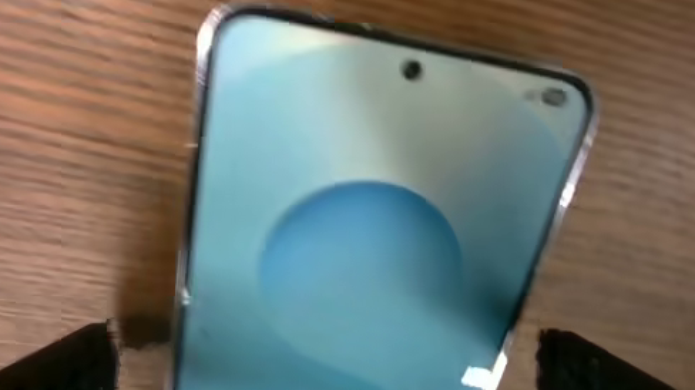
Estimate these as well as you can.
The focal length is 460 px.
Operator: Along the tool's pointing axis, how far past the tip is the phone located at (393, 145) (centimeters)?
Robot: That'd be 1.3cm.
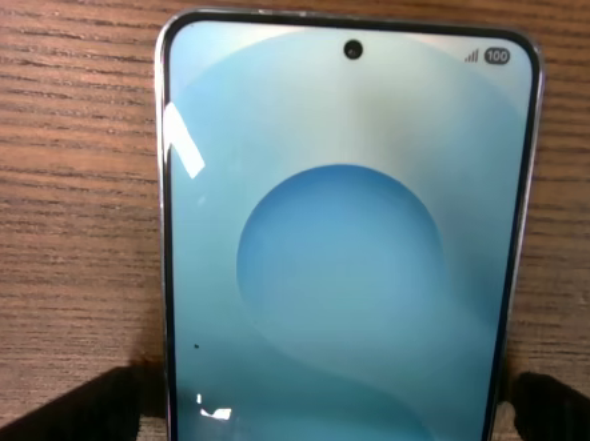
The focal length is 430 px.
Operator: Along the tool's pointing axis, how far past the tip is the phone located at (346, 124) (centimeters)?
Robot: That'd be 1.4cm.
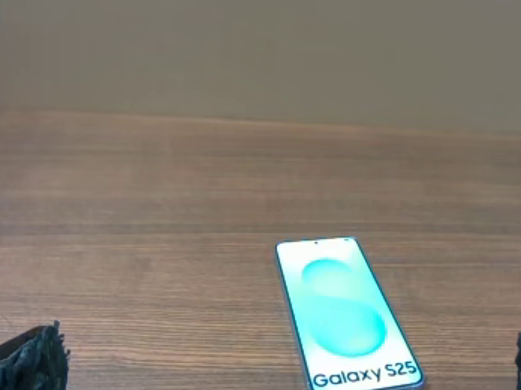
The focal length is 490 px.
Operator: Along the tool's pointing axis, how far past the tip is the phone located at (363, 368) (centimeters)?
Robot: That'd be 14.0cm.
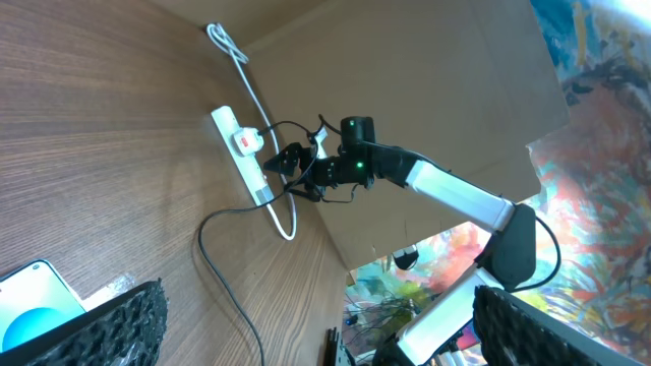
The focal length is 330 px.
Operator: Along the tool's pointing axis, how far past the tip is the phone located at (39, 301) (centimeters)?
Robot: That'd be 9.4cm.
